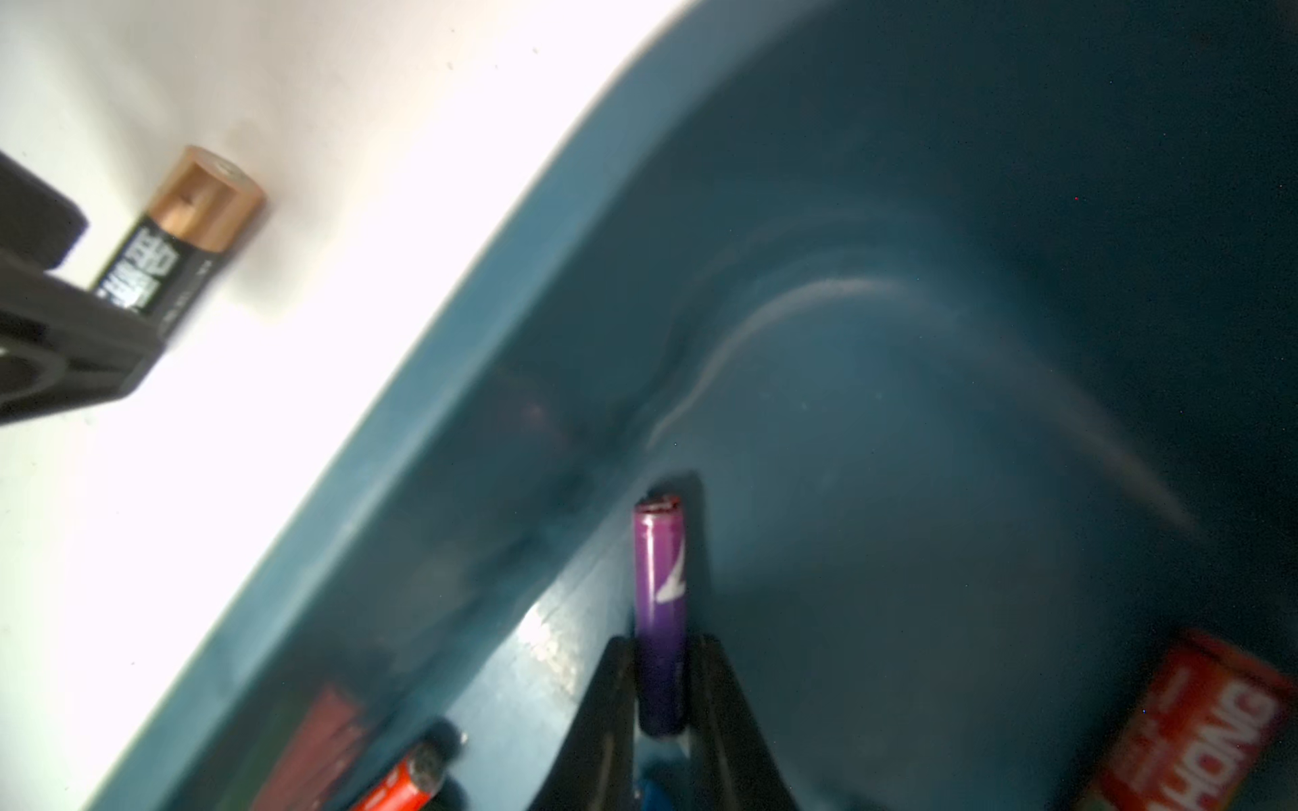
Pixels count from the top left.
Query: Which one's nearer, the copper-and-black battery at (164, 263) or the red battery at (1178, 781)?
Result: the red battery
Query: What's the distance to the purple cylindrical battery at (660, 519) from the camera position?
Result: about 8.6 cm
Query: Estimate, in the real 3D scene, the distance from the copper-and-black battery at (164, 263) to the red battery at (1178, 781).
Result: about 21.4 cm
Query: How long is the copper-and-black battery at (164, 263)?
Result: about 3.7 cm
